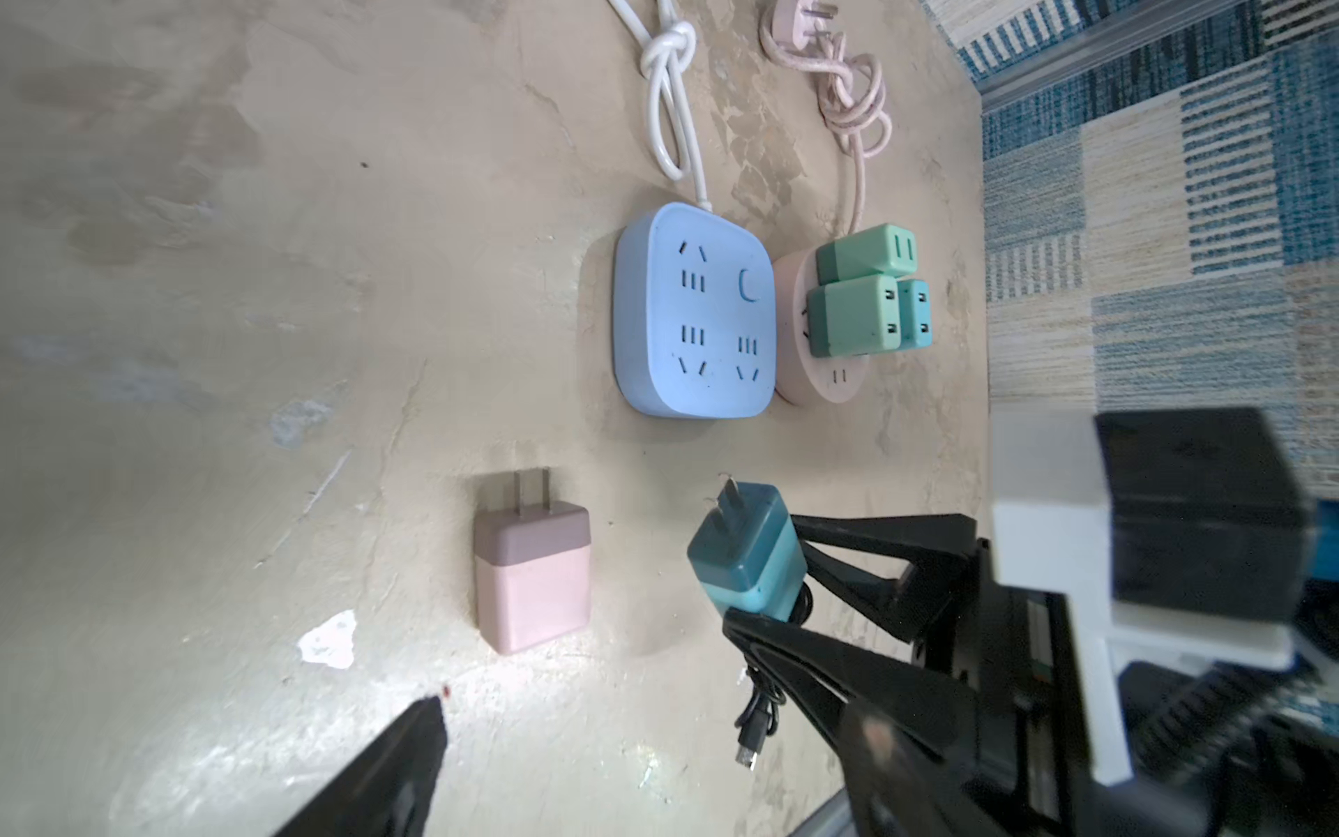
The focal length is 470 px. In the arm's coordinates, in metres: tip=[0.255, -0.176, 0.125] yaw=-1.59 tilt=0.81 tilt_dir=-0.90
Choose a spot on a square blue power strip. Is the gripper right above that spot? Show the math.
Square blue power strip: at (694, 291)
Going straight down, the gripper lands at: (452, 547)
Gap right in the picture ≈ 0.106 m
Gap up in the picture ≈ 0.104 m
Picture right, in the arm's axes = (cos(yaw), sin(yaw)) = (cos(-1.59), sin(-1.59)) = (-0.019, -1.000)
Picture up, in the arm's axes = (-sin(yaw), cos(yaw)) = (1.000, -0.019)
Move = gap right * picture right + gap up * picture up = 0.106 * (-0.019, -1.000) + 0.104 * (1.000, -0.019) = (0.102, -0.108) m
Goal = tip + move = (0.255, -0.176) + (0.102, -0.108) = (0.357, -0.284) m
Length of the move = sqrt(0.102^2 + (-0.108)^2) = 0.149 m
Lined up (within 0.02 m)? 0.149 >= 0.02, so no
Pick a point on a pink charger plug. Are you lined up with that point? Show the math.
Pink charger plug: at (532, 542)
Going straight down, the gripper lands at: (452, 547)
Gap right in the picture ≈ 0.021 m
Gap up in the picture ≈ 0.004 m
Picture right, in the arm's axes = (cos(yaw), sin(yaw)) = (cos(-1.59), sin(-1.59)) = (-0.019, -1.000)
Picture up, in the arm's axes = (-sin(yaw), cos(yaw)) = (1.000, -0.019)
Move = gap right * picture right + gap up * picture up = 0.021 * (-0.019, -1.000) + 0.004 * (1.000, -0.019) = (0.004, -0.021) m
Goal = tip + move = (0.255, -0.176) + (0.004, -0.021) = (0.259, -0.197) m
Length of the move = sqrt(0.004^2 + (-0.021)^2) = 0.021 m
Lined up (within 0.02 m)? 0.021 >= 0.02, so no
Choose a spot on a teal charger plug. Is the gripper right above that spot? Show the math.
Teal charger plug: at (746, 556)
Going straight down, the gripper lands at: (452, 547)
Gap right in the picture ≈ 0.078 m
Gap up in the picture ≈ 0.000 m
Picture right, in the arm's axes = (cos(yaw), sin(yaw)) = (cos(-1.59), sin(-1.59)) = (-0.019, -1.000)
Picture up, in the arm's axes = (-sin(yaw), cos(yaw)) = (1.000, -0.019)
Move = gap right * picture right + gap up * picture up = 0.078 * (-0.019, -1.000) + 0.000 * (1.000, -0.019) = (-0.001, -0.078) m
Goal = tip + move = (0.255, -0.176) + (-0.001, -0.078) = (0.254, -0.254) m
Length of the move = sqrt((-0.001)^2 + (-0.078)^2) = 0.078 m
Lined up (within 0.02 m)? 0.078 >= 0.02, so no
